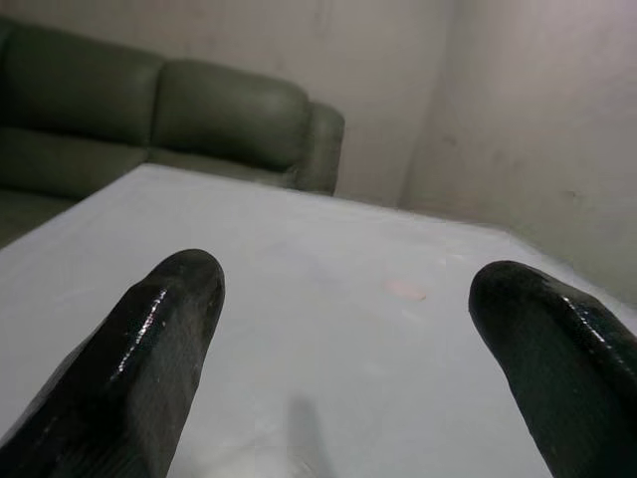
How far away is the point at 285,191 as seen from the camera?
76.4 centimetres

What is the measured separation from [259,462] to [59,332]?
0.497 ft

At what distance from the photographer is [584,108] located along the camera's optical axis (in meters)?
0.894

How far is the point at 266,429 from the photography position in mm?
211

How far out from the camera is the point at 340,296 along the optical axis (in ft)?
1.295

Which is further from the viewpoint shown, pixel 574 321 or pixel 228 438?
pixel 228 438

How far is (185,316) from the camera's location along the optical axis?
0.076 m

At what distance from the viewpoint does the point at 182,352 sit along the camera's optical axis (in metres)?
0.076

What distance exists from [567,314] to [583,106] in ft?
3.386

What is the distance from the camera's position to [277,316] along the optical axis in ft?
1.078

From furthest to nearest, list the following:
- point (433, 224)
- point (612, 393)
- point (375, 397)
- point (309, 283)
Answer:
point (433, 224), point (309, 283), point (375, 397), point (612, 393)

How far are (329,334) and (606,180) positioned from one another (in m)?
0.787

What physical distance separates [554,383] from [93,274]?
1.104ft

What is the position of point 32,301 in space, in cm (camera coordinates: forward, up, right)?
(26.8, -4.3, -19.7)

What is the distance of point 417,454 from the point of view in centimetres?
22.0

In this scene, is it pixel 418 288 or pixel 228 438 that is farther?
pixel 418 288

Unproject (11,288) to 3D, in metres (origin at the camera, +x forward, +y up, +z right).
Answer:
(0.275, -0.035, -0.217)

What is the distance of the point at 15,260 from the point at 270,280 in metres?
0.207

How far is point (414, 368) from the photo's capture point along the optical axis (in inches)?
11.90

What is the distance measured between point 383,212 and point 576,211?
0.438 metres

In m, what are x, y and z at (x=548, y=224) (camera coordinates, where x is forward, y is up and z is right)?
(0.934, 0.030, 0.519)

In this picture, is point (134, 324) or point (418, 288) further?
point (418, 288)

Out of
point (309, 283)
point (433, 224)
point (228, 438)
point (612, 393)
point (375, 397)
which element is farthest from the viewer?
point (433, 224)
